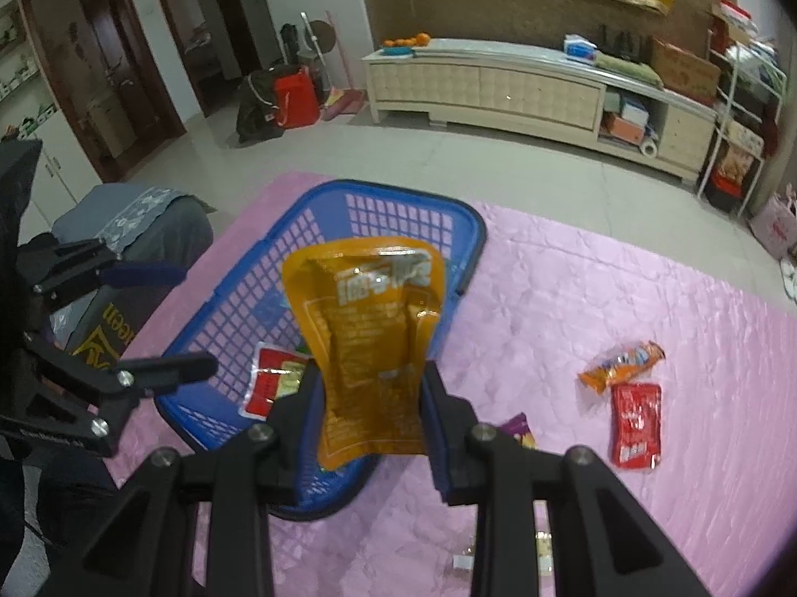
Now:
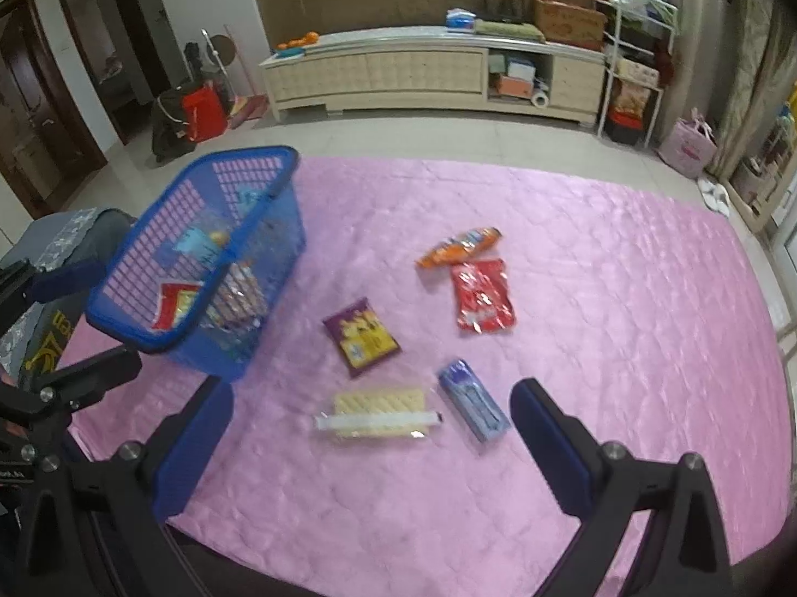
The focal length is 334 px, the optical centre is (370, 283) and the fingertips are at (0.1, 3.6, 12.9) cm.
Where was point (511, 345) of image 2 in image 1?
[650, 485]
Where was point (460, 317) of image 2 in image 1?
[615, 451]
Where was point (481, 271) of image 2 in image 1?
[639, 396]
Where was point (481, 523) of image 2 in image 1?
out of view
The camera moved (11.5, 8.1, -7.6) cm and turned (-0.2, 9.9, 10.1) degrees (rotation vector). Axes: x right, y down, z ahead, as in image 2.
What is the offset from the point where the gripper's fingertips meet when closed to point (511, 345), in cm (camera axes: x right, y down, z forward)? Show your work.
In image 1: (650, 485)
Lens distortion: too large to triangulate
Depth ≈ 30.6 cm
Right of the camera ≈ 13.9 cm
Down from the camera ≈ 6.2 cm
Offset = (right, down, depth) - fingertips = (13.9, 6.2, 30.6) - (0.1, 3.6, 12.9) = (13.8, 2.6, 17.7) cm
Between the fingers? no
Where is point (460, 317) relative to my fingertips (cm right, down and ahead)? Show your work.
In image 1: (615, 451)
Lens distortion: too large to triangulate
Depth ≈ 33.2 cm
Right of the camera ≈ 9.2 cm
Down from the camera ≈ 3.5 cm
Offset = (right, down, depth) - fingertips = (9.2, 3.5, 33.2) - (0.1, 3.6, 12.9) = (9.1, -0.1, 20.3) cm
Between the fingers? no
